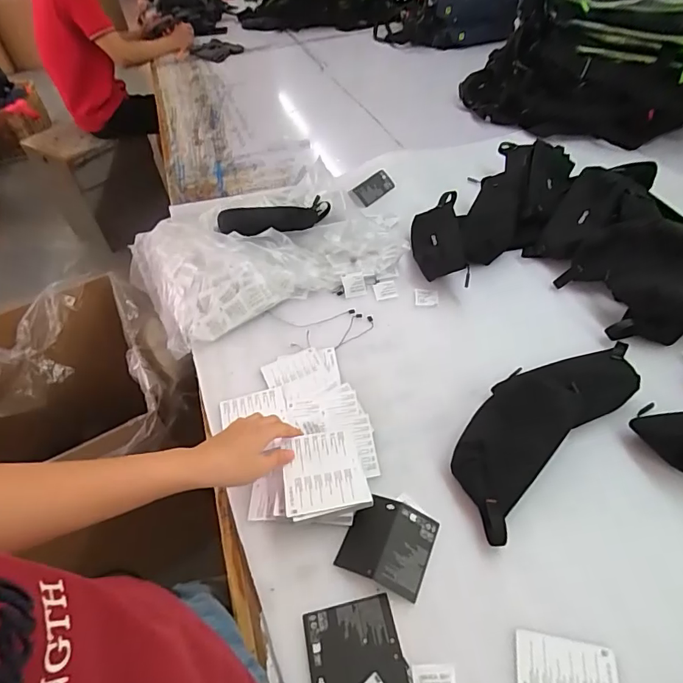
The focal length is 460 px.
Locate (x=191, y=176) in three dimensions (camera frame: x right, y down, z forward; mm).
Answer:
(-373, -411, 1135)

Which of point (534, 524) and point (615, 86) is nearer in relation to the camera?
point (534, 524)

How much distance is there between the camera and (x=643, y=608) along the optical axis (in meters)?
0.48

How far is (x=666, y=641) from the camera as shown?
459 millimetres

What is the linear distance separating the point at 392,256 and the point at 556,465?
0.45 meters

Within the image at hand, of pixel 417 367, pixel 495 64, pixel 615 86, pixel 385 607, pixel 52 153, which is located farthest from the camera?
pixel 52 153

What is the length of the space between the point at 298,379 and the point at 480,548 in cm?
32.5

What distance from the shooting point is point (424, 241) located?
0.86 metres

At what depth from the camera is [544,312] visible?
0.74 metres

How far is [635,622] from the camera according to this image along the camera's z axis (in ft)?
1.54

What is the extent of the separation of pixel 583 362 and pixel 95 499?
0.62 meters

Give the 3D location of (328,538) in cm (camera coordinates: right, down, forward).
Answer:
(-1.4, 22.2, 52.6)

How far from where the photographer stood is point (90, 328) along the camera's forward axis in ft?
3.76

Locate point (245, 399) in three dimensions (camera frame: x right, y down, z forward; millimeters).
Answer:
(-138, 83, 665)

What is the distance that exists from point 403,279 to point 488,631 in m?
0.54

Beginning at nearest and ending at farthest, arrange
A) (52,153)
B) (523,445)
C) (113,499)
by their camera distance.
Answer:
1. (113,499)
2. (523,445)
3. (52,153)

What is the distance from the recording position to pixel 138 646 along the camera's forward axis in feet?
0.81

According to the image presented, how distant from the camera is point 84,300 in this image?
3.722ft

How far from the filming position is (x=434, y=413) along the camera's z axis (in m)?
0.62

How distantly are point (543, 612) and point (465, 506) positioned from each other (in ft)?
0.40

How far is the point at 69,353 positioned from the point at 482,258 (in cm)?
99.8

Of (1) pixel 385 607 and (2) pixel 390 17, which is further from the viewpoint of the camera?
(2) pixel 390 17

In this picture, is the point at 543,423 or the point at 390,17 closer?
the point at 543,423
